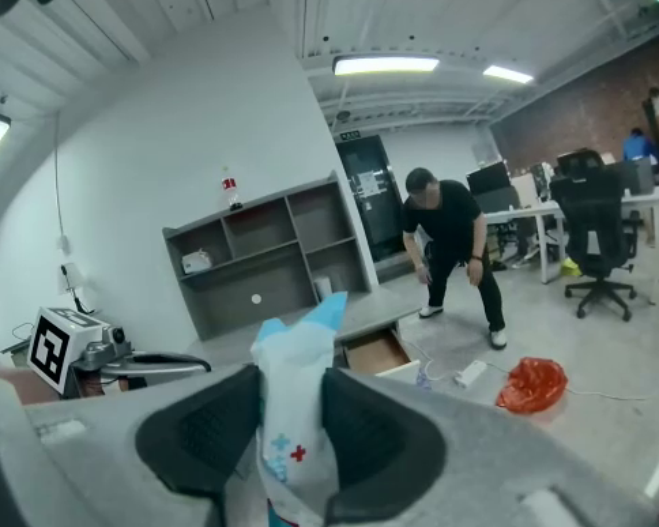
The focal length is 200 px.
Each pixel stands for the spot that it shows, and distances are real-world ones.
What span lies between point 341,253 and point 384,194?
3.253 meters

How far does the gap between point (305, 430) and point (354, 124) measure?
427.5 centimetres

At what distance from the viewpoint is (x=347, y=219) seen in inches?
38.68

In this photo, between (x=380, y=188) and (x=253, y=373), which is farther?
(x=380, y=188)

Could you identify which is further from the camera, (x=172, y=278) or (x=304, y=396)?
(x=172, y=278)

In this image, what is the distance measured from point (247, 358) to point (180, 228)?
0.749 m

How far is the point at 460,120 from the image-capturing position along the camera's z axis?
3.677 metres

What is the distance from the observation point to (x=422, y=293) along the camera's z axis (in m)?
2.579

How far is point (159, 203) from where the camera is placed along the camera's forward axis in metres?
0.875

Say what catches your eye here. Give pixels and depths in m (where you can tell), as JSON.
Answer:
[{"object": "bystander", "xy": [455, 249]}, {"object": "small packet", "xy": [294, 380], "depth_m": 0.087}]

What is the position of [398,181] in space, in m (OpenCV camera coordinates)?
(1.366, -1.576, 3.844)

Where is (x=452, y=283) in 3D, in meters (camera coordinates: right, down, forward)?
(1.617, 0.260, 2.551)

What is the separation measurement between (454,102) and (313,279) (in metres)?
4.499

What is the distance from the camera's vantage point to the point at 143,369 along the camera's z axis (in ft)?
0.445

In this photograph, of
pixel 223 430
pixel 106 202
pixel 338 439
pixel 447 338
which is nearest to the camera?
pixel 223 430

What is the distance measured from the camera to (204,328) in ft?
2.987

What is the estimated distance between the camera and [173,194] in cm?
88.7

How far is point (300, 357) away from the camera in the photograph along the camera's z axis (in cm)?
9.1
